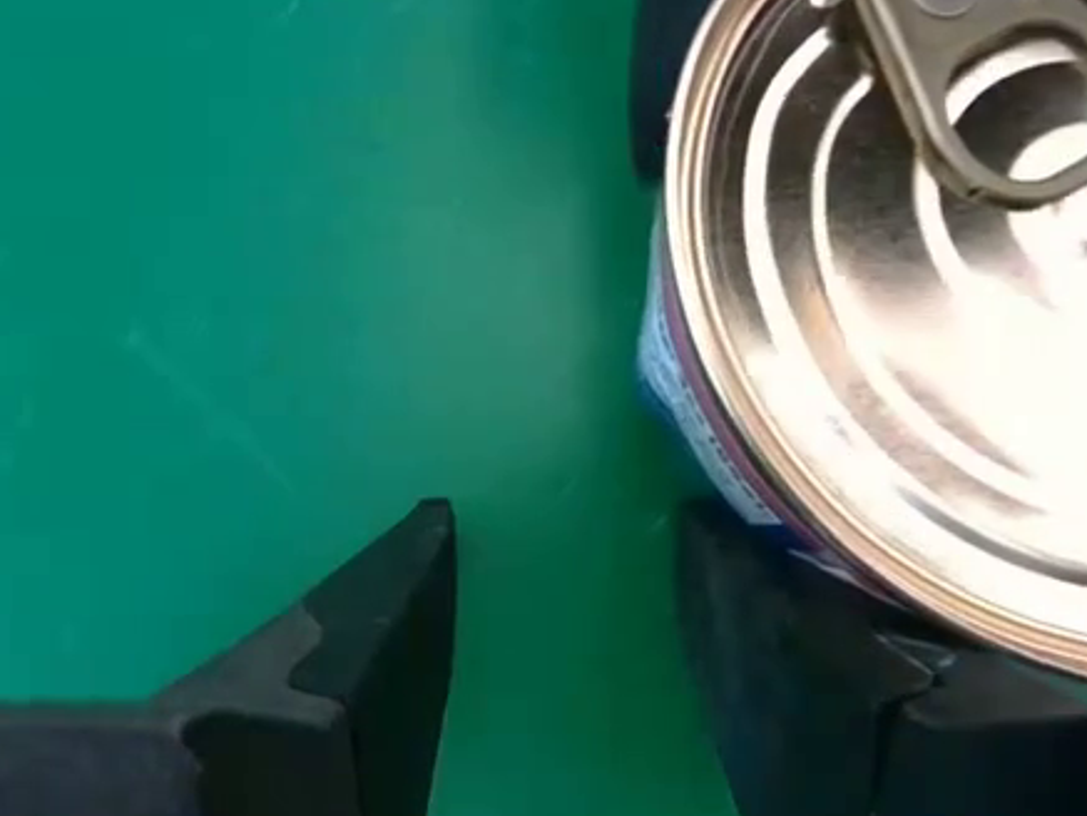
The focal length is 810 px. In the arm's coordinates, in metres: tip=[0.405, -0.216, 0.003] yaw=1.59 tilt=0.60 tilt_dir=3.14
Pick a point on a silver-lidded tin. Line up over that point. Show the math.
Silver-lidded tin: at (981, 371)
Where the gripper would land: (568, 533)
Offset right in the image ≈ 0.037 m
Offset up in the image ≈ 0.012 m
Image right, in the arm's axes = (cos(yaw), sin(yaw)) = (cos(1.59), sin(1.59)) = (-0.019, 1.000)
Image up, in the arm's axes = (-sin(yaw), cos(yaw)) = (-1.000, -0.019)
Move = offset right × image right + offset up × image up = 0.037 × (-0.019, 1.000) + 0.012 × (-1.000, -0.019) = (-0.013, 0.037) m
Goal = tip + move = (0.405, -0.216) + (-0.013, 0.037) = (0.392, -0.179) m
Length of the move = √((-0.013)² + 0.037²) = 0.039 m
Lined up before moving (within 0.02 m)? 0.039 ≥ 0.02, so no
